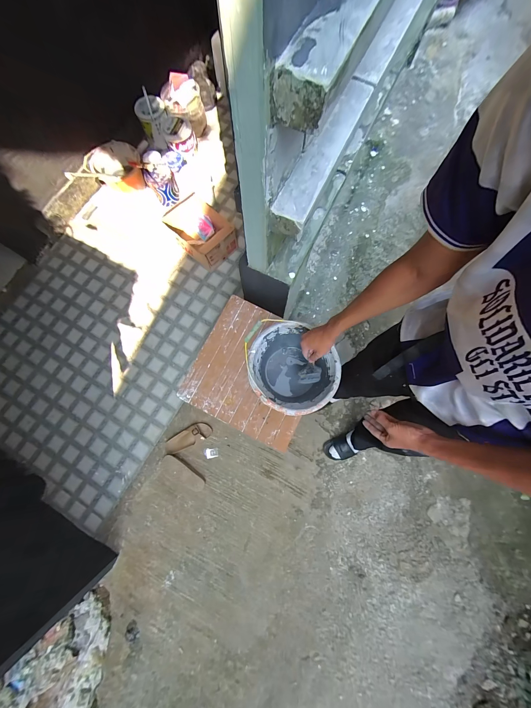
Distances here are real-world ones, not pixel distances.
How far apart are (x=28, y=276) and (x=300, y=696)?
255.5 centimetres

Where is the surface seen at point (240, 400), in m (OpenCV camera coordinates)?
(-0.091, 0.170, 0.949)

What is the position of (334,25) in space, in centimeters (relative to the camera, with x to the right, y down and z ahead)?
(11.1, -53.2, 41.6)

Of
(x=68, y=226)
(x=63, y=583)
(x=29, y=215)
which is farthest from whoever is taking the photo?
(x=68, y=226)

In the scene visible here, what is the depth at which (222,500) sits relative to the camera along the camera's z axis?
51.21 inches

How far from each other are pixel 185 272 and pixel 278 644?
1942 mm

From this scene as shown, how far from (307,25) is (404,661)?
2.097 metres

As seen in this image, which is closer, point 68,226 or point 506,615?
point 506,615

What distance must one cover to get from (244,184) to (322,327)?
39.4cm

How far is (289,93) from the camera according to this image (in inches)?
16.24

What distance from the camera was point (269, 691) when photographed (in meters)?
1.151

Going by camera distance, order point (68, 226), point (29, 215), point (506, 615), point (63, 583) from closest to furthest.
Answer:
point (63, 583), point (506, 615), point (29, 215), point (68, 226)

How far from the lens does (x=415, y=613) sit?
3.863ft

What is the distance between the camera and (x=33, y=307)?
1.487m

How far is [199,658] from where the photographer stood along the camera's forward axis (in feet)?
3.877

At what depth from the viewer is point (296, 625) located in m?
1.198

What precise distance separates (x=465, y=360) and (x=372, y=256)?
1.436 m

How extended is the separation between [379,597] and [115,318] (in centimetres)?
196.5

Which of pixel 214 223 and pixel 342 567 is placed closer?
pixel 342 567

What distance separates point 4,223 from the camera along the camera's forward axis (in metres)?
1.374

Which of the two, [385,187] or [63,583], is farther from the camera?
[385,187]

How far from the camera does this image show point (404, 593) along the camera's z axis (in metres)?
1.199

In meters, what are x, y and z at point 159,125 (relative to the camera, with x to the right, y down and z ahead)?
(-0.640, -1.380, 1.552)
